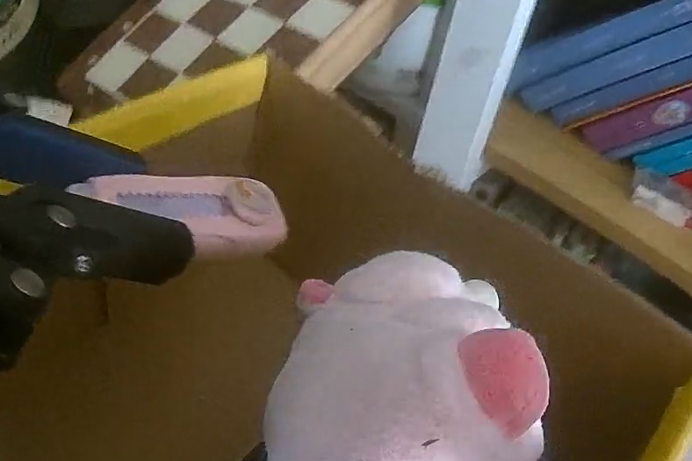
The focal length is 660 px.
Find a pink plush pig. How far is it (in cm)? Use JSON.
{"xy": [413, 437], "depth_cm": 10.9}
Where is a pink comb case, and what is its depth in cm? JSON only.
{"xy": [193, 218], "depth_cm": 18.1}
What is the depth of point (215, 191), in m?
0.19
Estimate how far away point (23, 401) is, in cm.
26.5
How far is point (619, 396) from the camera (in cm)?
24.7
